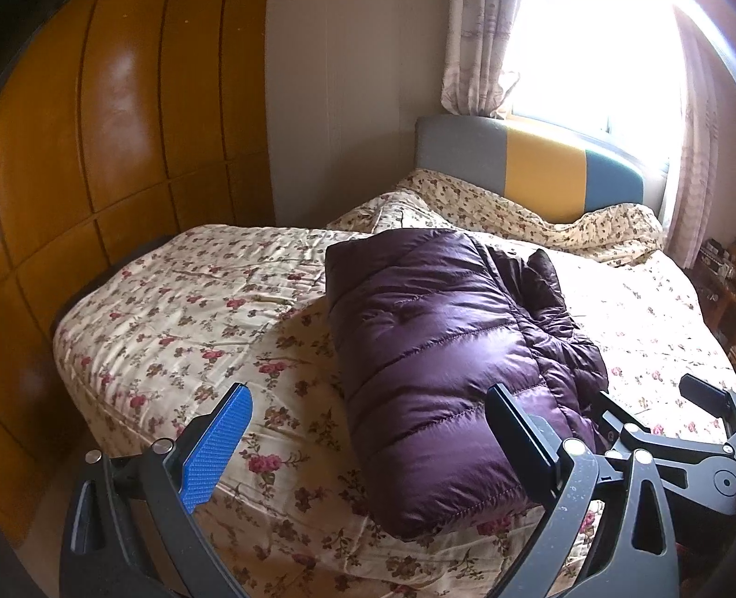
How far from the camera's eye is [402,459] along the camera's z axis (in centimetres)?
13.6

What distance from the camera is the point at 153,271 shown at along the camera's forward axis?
555 millimetres

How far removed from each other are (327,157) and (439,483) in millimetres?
1625

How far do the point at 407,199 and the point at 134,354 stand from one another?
882 millimetres

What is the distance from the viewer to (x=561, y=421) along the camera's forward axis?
0.136 metres

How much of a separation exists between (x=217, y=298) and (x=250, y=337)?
141 millimetres

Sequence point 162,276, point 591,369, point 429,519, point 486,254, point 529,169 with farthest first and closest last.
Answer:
point 529,169 → point 162,276 → point 486,254 → point 591,369 → point 429,519

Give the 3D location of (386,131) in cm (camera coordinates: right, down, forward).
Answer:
(9.2, -85.0, 128.2)

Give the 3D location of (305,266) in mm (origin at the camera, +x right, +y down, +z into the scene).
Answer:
(-113, -59, 509)

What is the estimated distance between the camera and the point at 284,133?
4.808 feet

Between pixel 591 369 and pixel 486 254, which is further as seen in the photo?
pixel 486 254

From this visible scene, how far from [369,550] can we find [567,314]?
0.863 ft

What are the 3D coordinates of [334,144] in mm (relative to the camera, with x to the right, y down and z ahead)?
(-186, -843, 1408)

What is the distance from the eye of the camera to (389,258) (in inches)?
11.62

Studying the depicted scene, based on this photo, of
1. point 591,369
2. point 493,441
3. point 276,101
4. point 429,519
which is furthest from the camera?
point 276,101

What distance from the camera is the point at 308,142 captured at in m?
1.449

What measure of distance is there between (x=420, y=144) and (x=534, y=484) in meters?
1.220

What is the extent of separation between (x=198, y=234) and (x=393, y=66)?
1.211 meters

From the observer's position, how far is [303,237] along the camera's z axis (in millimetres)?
619

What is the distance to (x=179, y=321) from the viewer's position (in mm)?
393

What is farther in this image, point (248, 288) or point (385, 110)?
point (385, 110)

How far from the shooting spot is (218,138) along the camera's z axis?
3.905ft

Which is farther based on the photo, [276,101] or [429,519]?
[276,101]
